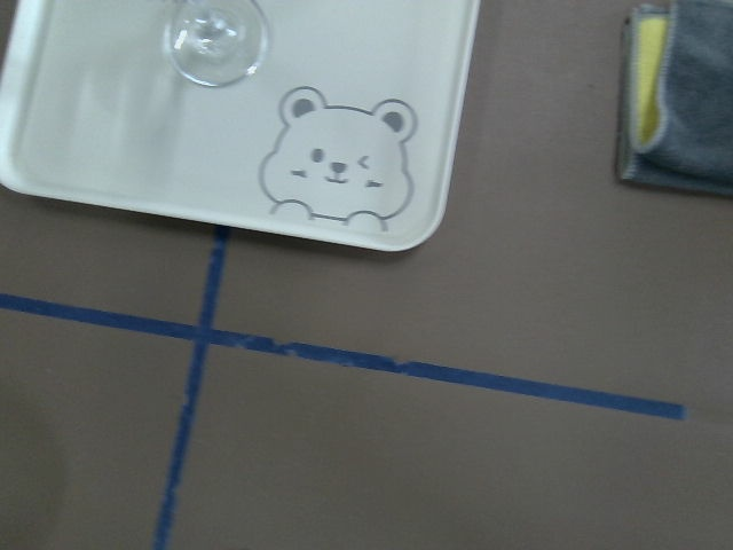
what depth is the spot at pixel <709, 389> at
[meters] 0.348
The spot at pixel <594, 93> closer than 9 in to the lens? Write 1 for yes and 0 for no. 0
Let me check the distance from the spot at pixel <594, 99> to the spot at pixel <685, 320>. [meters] 0.160
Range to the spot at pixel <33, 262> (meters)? 0.360
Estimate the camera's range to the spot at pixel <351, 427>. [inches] 13.8
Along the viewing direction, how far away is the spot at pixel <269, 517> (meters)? 0.347
